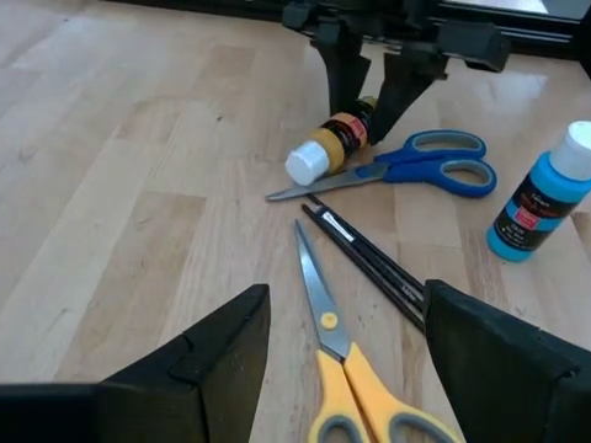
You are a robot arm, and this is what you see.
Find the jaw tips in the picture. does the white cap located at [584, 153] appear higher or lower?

higher

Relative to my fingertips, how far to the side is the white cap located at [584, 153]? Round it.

14 centimeters to the right

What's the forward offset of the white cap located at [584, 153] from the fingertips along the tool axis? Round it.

11 centimeters

